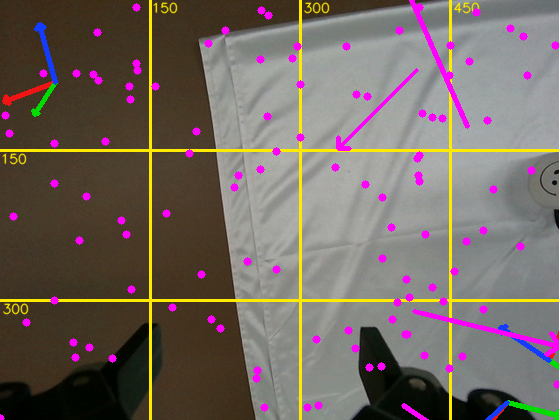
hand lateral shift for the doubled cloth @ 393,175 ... Right by 18.3 cm.
